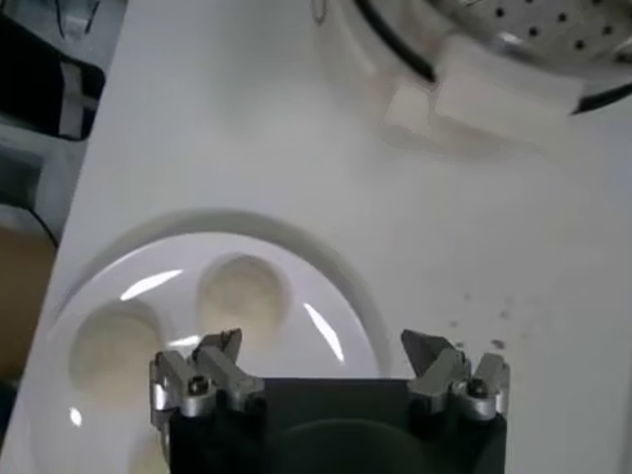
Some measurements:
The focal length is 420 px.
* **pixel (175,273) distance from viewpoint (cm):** 39.4
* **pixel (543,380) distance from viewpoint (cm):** 44.2
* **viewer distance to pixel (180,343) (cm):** 40.0
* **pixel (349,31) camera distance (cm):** 33.0
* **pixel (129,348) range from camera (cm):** 35.9
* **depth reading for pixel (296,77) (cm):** 43.4
